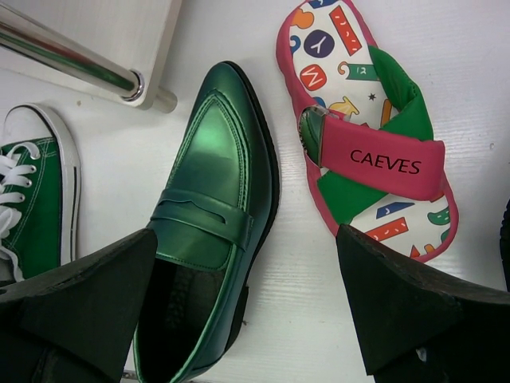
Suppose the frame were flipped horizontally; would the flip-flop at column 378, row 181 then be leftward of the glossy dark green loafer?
yes
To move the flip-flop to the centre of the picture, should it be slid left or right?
left
